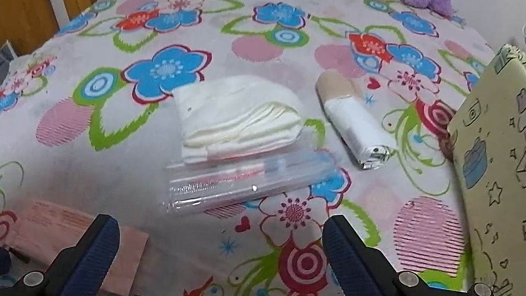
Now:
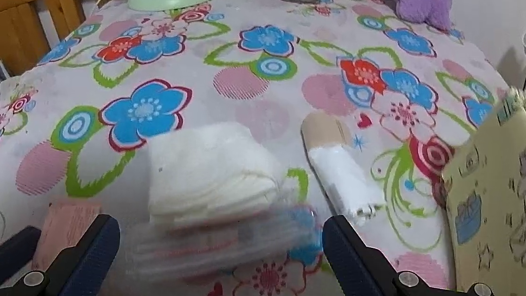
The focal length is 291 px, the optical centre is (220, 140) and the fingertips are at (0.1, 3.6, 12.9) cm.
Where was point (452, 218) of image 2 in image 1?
[460, 167]
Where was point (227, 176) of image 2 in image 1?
[257, 107]
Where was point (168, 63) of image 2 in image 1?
[186, 32]
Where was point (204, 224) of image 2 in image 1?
[233, 155]
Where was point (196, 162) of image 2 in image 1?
[224, 101]
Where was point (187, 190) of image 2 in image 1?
[218, 121]
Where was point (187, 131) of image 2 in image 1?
[211, 81]
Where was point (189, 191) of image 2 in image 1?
[220, 122]
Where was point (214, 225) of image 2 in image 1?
[243, 157]
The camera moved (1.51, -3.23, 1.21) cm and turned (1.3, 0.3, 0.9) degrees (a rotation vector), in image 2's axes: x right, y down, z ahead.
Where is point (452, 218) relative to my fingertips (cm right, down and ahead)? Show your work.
Same point in image 1: (460, 167)
Lens distortion: too large to triangulate
Depth ≈ 14.5 cm
Right of the camera ≈ 15.7 cm
Down from the camera ≈ 5.3 cm
From the fingertips = (right, down, depth) − fingertips = (15.7, 5.3, 14.5) − (0.1, 3.6, 12.9) = (15.6, 1.7, 1.6) cm
Would closing now pinch that exact spot? no
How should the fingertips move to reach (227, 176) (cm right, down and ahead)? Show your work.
Same point in image 1: (257, 107)
Lens distortion: small
With the camera's turn undone = (257, 107) rotated by (-1.3, -0.3, -0.9) degrees = (255, 113)
Parallax in y = 113 − 176 = -63 px
Pixels from centre = 113 − 140 = -27 px
Depth = (focal length × move down − pixels from centre × move ahead) / parallax = (291 × (-3.23) − (-27) × 1.21) / (-63) = (-939.93 − (-32.67)) / (-63) = -907.26 / (-63) = 14.4 cm
Right of the camera = (x − centre x) × depth / focal length = (227 − 220) × 14.4 / 291 = 0.3 cm
Down from the camera = (y − centre y) × depth / focal length = (176 − 140) × 14.4 / 291 = 1.8 cm
From the fingertips = (right, down, depth) − fingertips = (0.3, 1.8, 14.4) − (0.1, 3.6, 12.9) = (0.2, -1.8, 1.5) cm
Would closing now pinch that exact spot? no
